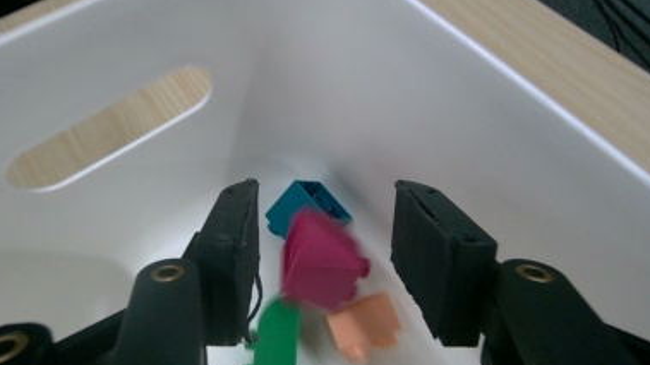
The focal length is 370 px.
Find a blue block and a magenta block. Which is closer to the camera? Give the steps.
Blue block: at (306, 194), depth ≈ 19.8 cm
Magenta block: at (323, 264), depth ≈ 16.3 cm
Depths: 16.3 < 19.8
Closer to the camera: magenta block
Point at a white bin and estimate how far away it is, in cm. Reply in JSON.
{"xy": [362, 101], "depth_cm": 15.2}
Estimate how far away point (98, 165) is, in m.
0.154
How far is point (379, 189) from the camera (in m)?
0.183
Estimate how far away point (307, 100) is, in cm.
17.6
